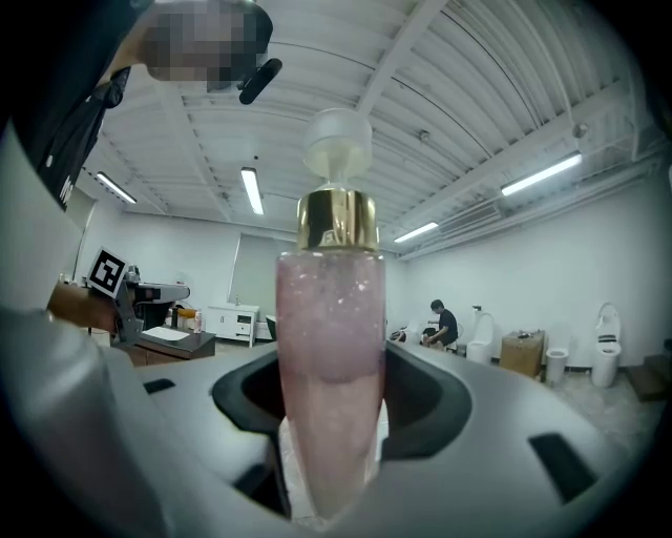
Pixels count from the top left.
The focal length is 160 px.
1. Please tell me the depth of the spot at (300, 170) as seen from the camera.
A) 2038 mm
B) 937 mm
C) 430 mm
A
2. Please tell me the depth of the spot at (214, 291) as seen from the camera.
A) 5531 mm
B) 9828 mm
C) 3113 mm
C
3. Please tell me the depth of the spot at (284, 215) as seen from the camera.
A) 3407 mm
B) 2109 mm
A
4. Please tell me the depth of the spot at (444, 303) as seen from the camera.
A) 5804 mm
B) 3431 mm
B
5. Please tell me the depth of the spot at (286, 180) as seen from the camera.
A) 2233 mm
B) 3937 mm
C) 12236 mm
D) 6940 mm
A
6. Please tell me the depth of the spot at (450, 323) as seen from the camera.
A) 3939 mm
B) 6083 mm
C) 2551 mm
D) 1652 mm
C
